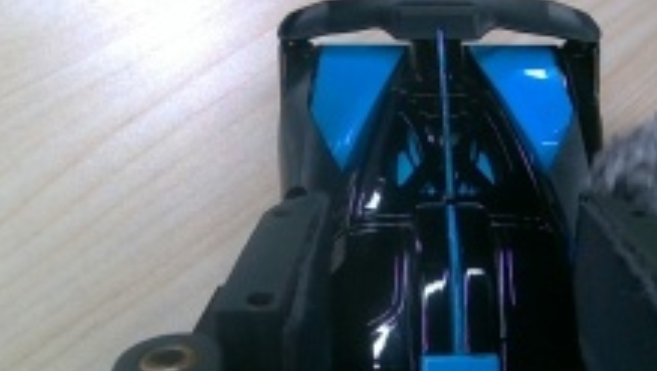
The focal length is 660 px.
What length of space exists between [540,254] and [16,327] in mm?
111

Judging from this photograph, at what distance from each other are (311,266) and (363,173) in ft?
0.087

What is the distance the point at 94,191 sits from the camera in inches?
6.45

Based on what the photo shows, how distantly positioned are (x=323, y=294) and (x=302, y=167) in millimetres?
30

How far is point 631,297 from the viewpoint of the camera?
0.239 feet

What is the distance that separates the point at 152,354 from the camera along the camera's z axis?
7.0 centimetres

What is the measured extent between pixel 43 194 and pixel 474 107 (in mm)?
109

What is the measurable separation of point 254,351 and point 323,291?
0.019 m

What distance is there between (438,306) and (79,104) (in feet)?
0.424

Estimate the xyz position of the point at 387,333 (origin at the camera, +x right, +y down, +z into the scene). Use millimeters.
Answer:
(8, 20, 89)

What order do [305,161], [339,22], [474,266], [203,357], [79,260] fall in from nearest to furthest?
1. [203,357]
2. [474,266]
3. [305,161]
4. [339,22]
5. [79,260]

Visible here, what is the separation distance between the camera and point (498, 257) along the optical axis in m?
0.091

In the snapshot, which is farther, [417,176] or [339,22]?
[339,22]

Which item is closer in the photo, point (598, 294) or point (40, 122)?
point (598, 294)

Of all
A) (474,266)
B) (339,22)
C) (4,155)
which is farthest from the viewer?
(4,155)

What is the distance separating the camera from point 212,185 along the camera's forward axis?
162 millimetres

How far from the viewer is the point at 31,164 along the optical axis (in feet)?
0.560

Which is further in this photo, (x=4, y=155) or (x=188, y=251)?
(x=4, y=155)

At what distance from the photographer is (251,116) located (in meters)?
0.175

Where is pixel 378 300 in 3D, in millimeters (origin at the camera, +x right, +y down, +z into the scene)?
(7, 16, 91)

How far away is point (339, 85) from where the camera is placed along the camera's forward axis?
12.3cm

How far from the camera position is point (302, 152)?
114 mm

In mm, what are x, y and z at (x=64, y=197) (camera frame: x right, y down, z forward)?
(-63, 3, 163)
